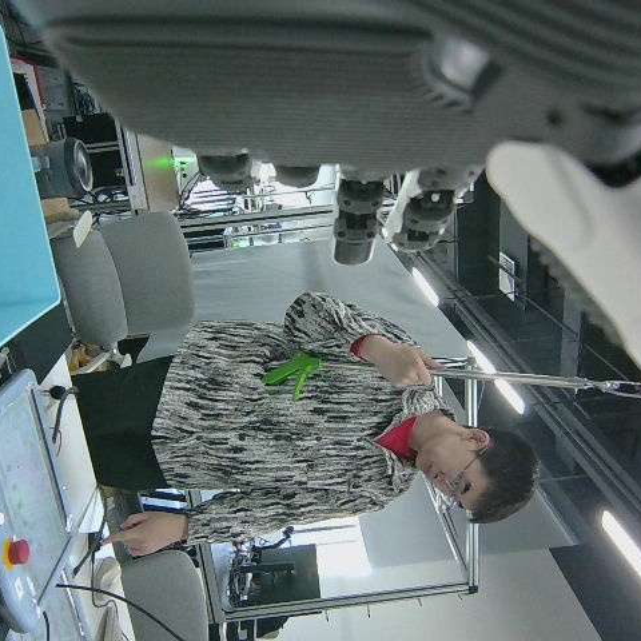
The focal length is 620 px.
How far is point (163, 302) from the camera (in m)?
2.095
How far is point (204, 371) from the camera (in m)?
1.499
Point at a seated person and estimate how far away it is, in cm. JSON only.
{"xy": [309, 426], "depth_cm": 148.3}
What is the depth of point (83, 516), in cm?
126.8
